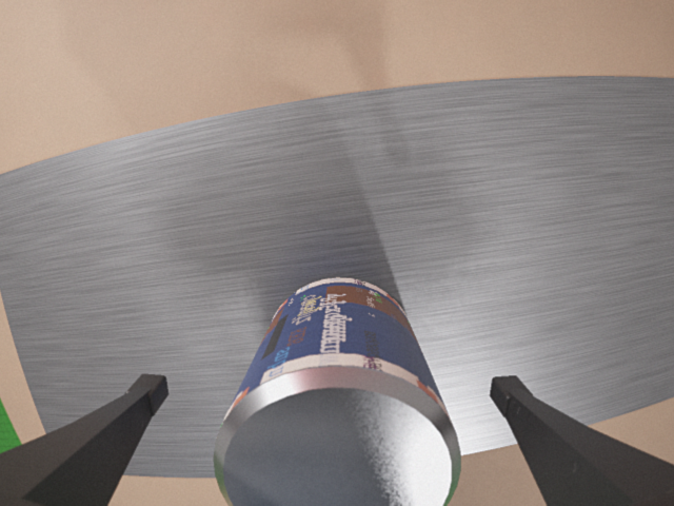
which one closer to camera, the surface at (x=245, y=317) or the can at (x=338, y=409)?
can at (x=338, y=409)
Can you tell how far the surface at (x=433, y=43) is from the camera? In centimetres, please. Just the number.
19.7
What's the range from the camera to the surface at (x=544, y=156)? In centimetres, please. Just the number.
20.5
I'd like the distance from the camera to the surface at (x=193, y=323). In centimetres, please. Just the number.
22.2
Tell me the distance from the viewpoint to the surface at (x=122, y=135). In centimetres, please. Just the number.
20.6
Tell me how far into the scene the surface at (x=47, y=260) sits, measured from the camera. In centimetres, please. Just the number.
21.8
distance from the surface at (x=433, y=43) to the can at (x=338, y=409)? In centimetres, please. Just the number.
17.4
